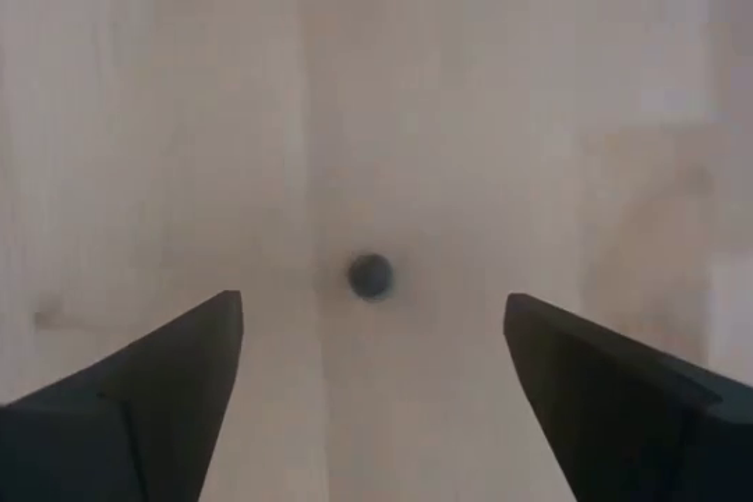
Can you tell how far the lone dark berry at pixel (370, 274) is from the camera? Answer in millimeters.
153 mm.
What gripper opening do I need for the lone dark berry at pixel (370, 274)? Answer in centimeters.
1.6 cm.
